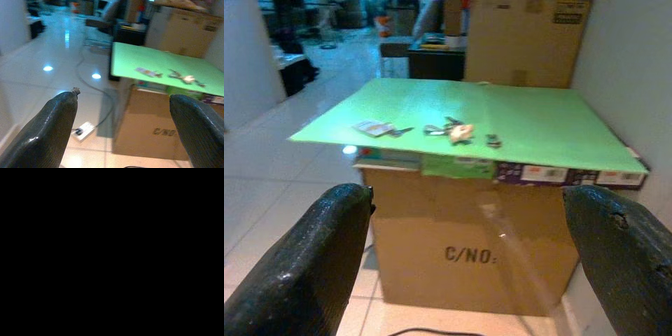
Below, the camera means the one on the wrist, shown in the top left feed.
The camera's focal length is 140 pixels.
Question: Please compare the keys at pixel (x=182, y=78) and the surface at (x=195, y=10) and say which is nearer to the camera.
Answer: keys at pixel (x=182, y=78)

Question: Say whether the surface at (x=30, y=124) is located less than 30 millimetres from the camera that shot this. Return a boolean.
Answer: False

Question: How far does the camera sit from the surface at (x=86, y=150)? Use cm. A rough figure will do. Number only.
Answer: 84

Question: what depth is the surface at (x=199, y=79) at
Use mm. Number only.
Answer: 612

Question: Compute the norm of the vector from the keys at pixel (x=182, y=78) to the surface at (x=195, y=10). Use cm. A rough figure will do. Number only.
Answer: 55

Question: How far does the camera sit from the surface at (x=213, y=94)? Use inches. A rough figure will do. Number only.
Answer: 21

